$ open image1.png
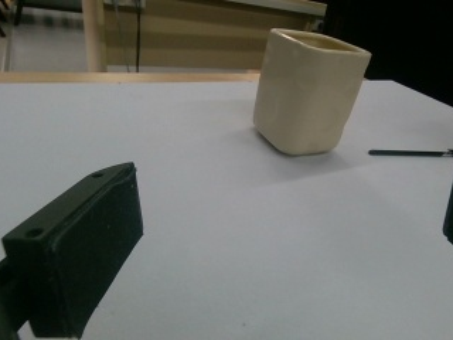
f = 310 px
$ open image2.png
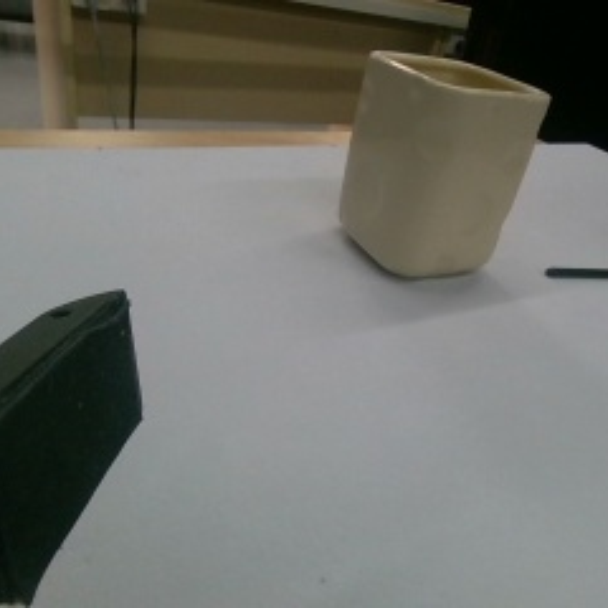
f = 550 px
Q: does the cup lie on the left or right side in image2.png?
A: Right
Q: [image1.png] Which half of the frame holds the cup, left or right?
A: Right
